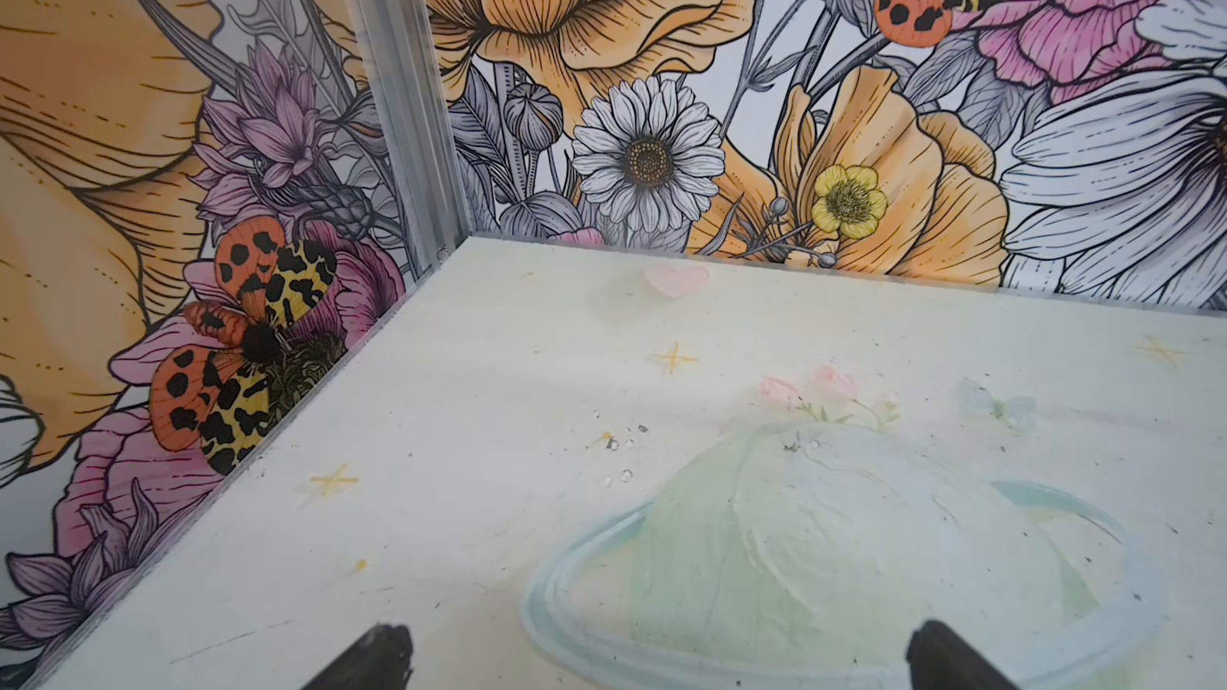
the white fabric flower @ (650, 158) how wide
roughly 123 mm
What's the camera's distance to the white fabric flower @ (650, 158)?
Close to 438 mm.
